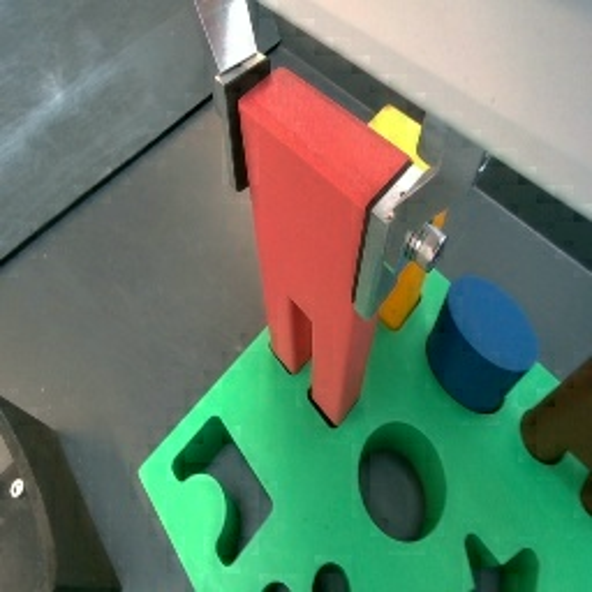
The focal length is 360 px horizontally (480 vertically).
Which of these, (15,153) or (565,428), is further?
(15,153)

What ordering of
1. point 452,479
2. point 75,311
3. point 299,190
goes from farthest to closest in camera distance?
point 75,311 → point 452,479 → point 299,190

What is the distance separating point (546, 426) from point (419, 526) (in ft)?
0.323

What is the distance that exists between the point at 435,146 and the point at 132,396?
0.289m

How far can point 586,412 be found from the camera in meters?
0.174

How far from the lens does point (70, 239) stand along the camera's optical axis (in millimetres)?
384

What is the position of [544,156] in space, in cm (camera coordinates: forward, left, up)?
(6.5, -4.6, 1.9)

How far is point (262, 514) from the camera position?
0.261m

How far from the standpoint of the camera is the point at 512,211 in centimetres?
35.4

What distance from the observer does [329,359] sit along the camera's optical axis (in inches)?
7.12

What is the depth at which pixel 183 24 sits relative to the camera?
0.441 meters

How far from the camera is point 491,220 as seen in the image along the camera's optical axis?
13.92 inches

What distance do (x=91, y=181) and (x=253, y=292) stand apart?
220 millimetres

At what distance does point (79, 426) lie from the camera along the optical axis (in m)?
0.300

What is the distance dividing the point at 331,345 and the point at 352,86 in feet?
1.145

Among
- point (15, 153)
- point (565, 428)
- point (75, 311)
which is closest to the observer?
point (565, 428)

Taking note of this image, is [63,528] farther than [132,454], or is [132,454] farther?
[132,454]

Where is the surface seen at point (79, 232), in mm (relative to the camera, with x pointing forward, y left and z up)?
(388, 227, 52)

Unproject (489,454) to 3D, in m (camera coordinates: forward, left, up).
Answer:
(0.220, -0.123, -0.073)

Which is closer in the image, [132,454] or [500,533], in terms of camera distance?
[500,533]

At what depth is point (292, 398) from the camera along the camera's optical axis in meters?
0.244

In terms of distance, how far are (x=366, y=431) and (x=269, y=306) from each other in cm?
8.9

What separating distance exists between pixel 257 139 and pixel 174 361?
0.223 metres
